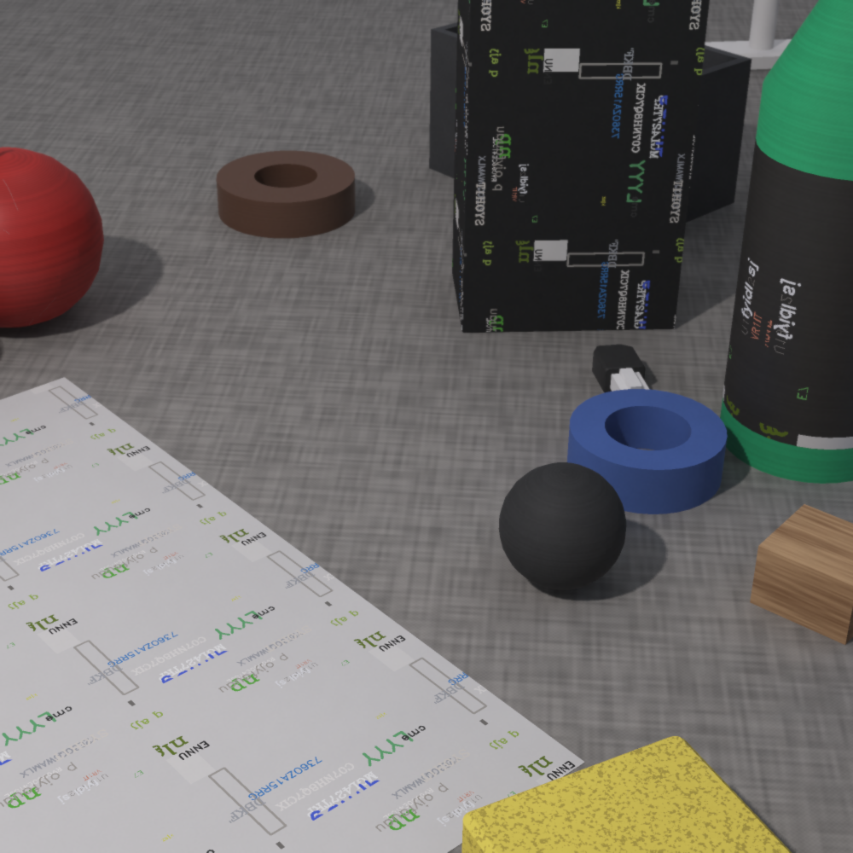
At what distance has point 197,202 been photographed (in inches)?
31.21

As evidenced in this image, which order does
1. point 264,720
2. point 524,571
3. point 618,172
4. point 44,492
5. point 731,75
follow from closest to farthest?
1. point 264,720
2. point 524,571
3. point 44,492
4. point 618,172
5. point 731,75

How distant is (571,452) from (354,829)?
192 millimetres

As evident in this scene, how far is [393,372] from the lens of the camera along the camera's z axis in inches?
25.22

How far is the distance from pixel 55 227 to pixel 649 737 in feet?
1.093

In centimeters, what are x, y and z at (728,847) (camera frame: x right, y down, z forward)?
(7.4, 10.3, 37.4)

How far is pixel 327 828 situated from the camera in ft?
1.377

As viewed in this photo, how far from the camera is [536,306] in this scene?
0.666 m

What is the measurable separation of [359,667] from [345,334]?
8.80 inches

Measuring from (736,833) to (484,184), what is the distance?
331 millimetres

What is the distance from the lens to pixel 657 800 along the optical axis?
387 millimetres

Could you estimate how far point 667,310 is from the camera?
2.201 feet

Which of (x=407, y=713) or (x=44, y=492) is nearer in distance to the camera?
(x=407, y=713)

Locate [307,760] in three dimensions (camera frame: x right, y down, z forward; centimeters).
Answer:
(-3.4, 9.6, 44.2)

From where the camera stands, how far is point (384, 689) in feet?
1.539

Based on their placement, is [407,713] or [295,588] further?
[295,588]

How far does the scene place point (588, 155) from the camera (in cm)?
63.1
